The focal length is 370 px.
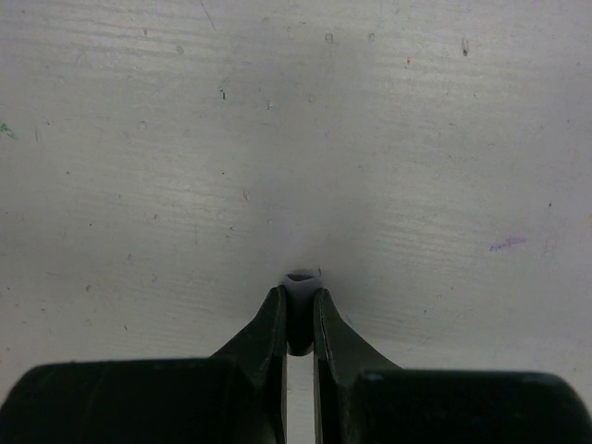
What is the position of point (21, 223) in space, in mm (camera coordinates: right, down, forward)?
(-116, -2, 149)

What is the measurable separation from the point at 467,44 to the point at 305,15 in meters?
0.053

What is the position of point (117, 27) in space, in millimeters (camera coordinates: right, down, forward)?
(-62, -67, 120)

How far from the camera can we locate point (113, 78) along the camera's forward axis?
0.413ft

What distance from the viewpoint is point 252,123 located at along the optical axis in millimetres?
128

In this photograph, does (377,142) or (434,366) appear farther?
(434,366)

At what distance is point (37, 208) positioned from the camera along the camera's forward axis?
0.146 meters

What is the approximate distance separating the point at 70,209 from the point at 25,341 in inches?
3.05

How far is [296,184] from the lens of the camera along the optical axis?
135mm

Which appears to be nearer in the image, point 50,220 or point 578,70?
point 578,70

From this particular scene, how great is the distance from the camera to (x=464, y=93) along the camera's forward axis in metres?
0.120

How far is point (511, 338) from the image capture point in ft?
0.502

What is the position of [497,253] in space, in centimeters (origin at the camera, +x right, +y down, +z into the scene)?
(7.5, 1.0, 14.0)

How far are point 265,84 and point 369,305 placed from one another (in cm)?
9.5

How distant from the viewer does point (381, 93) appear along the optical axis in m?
0.122

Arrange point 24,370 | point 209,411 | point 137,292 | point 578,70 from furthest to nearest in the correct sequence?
1. point 24,370
2. point 137,292
3. point 578,70
4. point 209,411

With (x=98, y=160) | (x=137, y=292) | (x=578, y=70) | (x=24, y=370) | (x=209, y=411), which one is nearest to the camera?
(x=209, y=411)

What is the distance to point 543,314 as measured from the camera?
0.148 m

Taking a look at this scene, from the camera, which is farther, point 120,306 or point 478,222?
point 120,306

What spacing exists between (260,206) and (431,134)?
67 millimetres

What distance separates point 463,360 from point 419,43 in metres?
0.129

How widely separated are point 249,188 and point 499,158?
90 mm

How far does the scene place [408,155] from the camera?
0.129m
